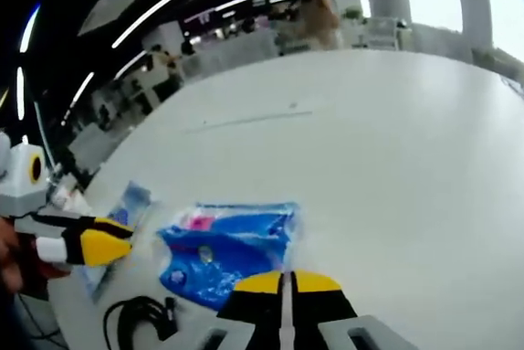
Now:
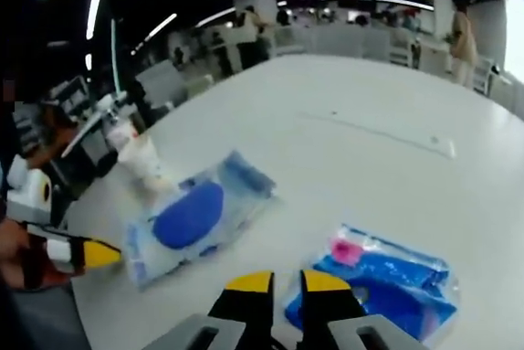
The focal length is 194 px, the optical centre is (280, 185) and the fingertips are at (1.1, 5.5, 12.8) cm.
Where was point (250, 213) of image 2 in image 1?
[140, 220]
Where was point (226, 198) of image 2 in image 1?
[129, 217]
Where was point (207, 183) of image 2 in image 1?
[118, 210]
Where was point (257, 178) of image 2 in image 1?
[141, 193]
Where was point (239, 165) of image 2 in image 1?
[133, 189]
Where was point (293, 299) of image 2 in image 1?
[164, 270]
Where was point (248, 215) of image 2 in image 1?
[139, 222]
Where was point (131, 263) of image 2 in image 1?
[83, 285]
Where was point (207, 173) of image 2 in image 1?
[118, 204]
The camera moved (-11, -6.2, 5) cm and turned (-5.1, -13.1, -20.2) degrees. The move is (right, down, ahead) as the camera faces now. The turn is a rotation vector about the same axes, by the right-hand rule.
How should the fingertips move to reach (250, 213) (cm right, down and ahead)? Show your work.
Same point in image 1: (140, 220)
Lens distortion: too large to triangulate
Estimated depth ≈ 20.7 cm
Right of the camera = (x - centre x) * depth / focal length = (250 - 280) * 20.7 / 194 = -3.2 cm
Down from the camera = (y - centre y) * depth / focal length = (213 - 185) * 20.7 / 194 = 3.0 cm
Offset = (right, down, depth) - fingertips = (-3.2, 3.0, 20.7) - (1.1, 5.5, 12.8) = (-4.3, -2.5, 7.9) cm
Between the fingers? no
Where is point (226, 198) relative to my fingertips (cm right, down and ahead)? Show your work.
Same point in image 1: (129, 217)
Lens distortion: too large to triangulate
Estimated depth ≈ 22.6 cm
Right of the camera = (x - centre x) * depth / focal length = (226 - 280) * 22.6 / 194 = -6.3 cm
Down from the camera = (y - centre y) * depth / focal length = (198 - 185) * 22.6 / 194 = 1.5 cm
Offset = (right, down, depth) - fingertips = (-6.3, 1.5, 22.6) - (1.1, 5.5, 12.8) = (-7.4, -4.0, 9.8) cm
Between the fingers? no
